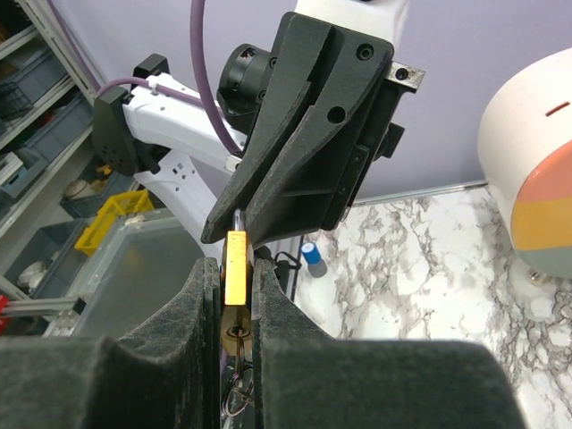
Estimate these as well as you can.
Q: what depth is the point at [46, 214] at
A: Depth: 250.1 cm.
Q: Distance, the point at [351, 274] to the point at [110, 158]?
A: I'd say 43.0 cm.
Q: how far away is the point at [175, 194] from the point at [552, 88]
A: Roughly 45.3 cm in a straight line.
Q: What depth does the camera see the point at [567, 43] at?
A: Looks like 59.3 cm.
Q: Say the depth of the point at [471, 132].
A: Close to 71.1 cm.
